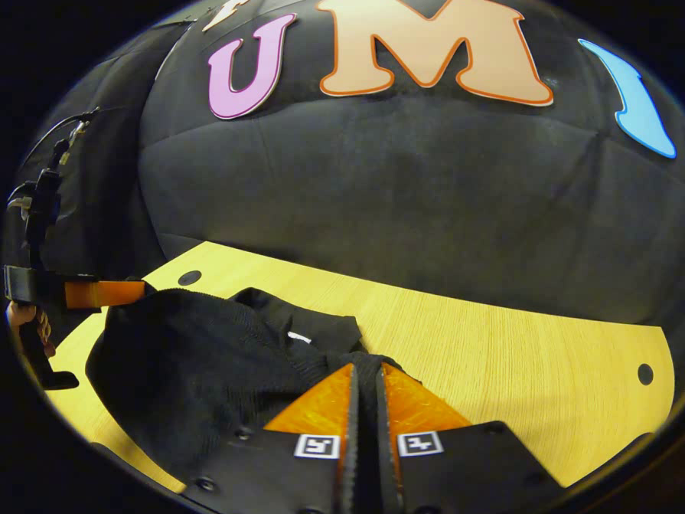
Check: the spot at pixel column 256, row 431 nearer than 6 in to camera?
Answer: Yes
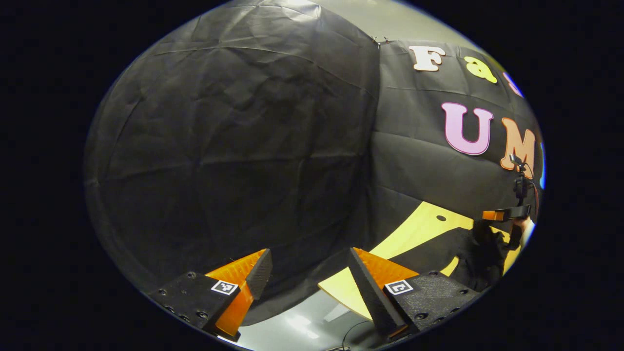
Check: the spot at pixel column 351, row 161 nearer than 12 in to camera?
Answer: No
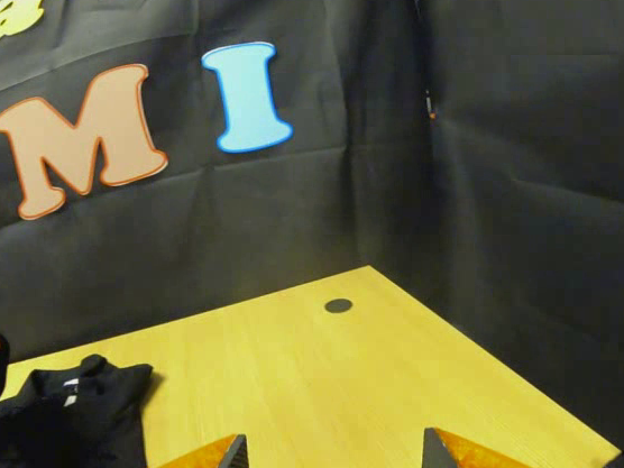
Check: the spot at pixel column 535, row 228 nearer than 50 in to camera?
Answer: Yes
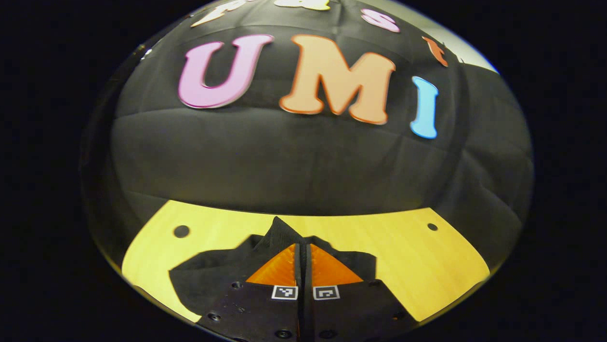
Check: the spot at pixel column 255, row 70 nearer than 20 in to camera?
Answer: Yes
